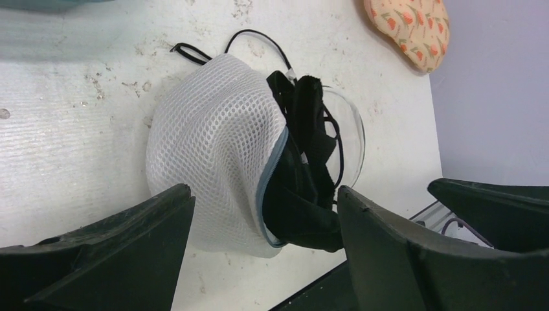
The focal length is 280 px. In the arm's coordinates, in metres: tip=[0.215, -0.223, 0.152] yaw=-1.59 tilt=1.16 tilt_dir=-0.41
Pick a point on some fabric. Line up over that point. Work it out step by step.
Fabric: pixel (216, 136)
Going straight down, the gripper lands at: (202, 191)
Error right in the image ≈ 0.002 m
Error up in the image ≈ 0.039 m
Image right, in the arm's axes = (cos(yaw), sin(yaw)) = (cos(-1.59), sin(-1.59)) = (-0.019, -1.000)
Image up, in the arm's axes = (-sin(yaw), cos(yaw)) = (1.000, -0.019)
Move = error right × image right + error up × image up = 0.002 × (-0.019, -1.000) + 0.039 × (1.000, -0.019) = (0.039, -0.003) m
New position = tip + move = (0.215, -0.223) + (0.039, -0.003) = (0.254, -0.226) m
Distance to move = √(0.039² + (-0.003)²) = 0.039 m
Lined up before moving (within 0.02 m)? 0.039 ≥ 0.02, so no
